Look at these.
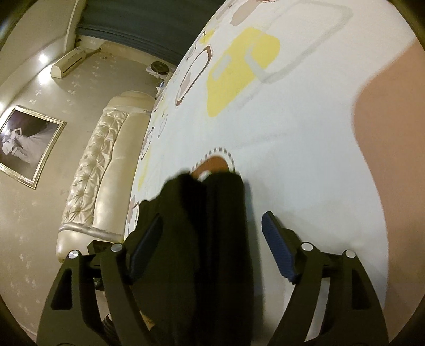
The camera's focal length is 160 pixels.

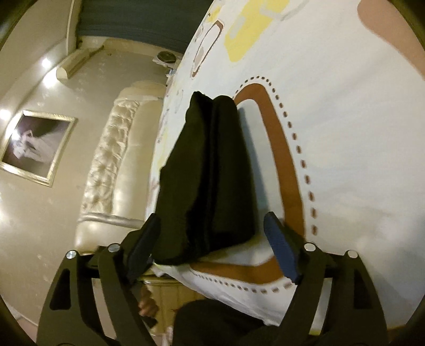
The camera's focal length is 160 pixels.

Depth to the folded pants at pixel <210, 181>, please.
Depth: 0.4 feet.
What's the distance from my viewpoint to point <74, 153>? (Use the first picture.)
Close to 4.0 feet.
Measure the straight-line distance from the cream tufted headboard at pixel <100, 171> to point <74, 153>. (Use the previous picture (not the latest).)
It comes to 1.8 feet.
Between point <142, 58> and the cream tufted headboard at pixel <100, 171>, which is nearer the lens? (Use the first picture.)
It looks like the cream tufted headboard at pixel <100, 171> is nearer.
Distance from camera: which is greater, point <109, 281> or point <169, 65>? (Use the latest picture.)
The more distant is point <169, 65>.
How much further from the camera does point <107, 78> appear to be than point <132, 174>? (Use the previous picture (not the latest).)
Estimated 2.0 feet.
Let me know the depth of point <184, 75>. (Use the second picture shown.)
Approximately 2.5 feet.
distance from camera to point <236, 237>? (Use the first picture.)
Close to 0.4 feet.
